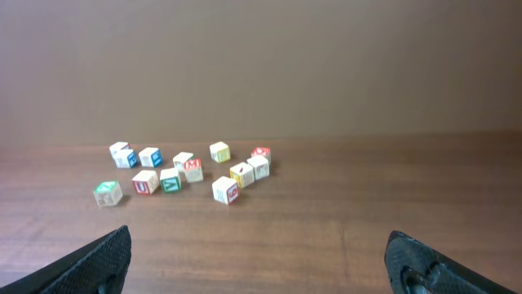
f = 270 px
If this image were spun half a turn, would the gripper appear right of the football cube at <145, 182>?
no
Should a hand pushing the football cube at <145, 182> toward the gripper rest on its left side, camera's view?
yes
